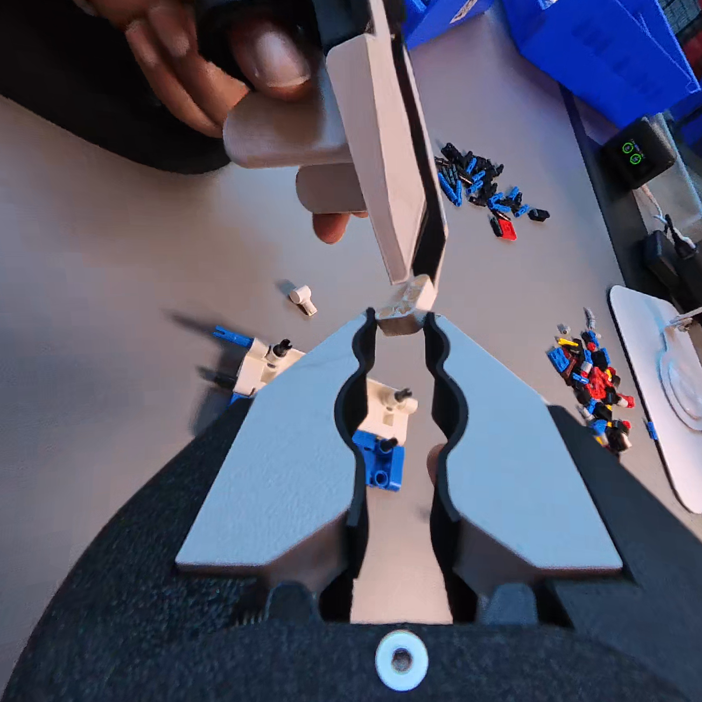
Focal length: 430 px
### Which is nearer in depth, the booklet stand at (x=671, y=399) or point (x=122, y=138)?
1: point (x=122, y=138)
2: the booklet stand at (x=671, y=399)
1

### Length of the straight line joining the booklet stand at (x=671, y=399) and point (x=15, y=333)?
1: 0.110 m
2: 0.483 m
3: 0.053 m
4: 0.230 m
2

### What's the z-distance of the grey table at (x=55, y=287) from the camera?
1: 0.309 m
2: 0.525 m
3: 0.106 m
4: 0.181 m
4

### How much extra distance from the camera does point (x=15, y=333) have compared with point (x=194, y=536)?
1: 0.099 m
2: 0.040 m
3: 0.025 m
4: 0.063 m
1

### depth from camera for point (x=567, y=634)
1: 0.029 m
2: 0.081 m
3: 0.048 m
3

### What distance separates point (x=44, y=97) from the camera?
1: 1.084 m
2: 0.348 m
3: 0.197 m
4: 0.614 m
3

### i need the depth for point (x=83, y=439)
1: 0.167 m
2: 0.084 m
1

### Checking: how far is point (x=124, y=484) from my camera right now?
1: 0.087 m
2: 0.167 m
2

